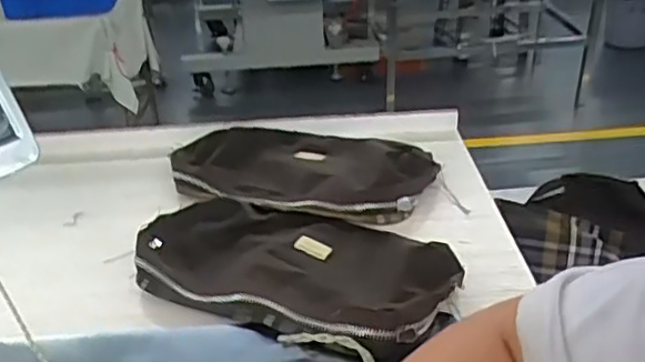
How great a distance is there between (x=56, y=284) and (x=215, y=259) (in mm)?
133

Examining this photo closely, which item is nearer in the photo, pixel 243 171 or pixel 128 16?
pixel 243 171

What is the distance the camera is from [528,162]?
2172mm

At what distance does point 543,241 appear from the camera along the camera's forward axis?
729 mm

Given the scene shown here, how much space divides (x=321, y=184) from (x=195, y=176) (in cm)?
11.9

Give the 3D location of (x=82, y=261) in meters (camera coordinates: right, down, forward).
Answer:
(-0.203, 0.068, 0.572)

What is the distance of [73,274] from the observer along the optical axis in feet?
1.84

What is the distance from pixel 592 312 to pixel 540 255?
44.7cm

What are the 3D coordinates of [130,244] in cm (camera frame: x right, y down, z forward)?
(-16.1, 5.4, 56.6)

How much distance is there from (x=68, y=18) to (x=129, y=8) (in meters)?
0.21

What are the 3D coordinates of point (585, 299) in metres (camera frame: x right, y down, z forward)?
(0.120, 0.054, 0.309)

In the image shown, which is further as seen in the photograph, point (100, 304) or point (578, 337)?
point (100, 304)

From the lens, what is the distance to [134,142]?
0.76 metres

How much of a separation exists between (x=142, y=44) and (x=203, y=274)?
210.8 centimetres

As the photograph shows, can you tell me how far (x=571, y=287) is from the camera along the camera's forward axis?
32.4 cm

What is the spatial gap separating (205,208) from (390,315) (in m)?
0.23

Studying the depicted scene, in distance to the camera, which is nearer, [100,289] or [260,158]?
[100,289]

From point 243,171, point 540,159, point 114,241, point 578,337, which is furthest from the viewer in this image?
point 540,159

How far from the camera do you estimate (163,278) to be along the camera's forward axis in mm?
511

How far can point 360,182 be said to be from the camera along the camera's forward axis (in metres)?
0.63

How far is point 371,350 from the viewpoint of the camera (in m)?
0.43

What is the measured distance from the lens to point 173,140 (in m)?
0.74

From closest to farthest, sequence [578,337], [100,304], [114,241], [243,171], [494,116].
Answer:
[578,337] → [100,304] → [114,241] → [243,171] → [494,116]
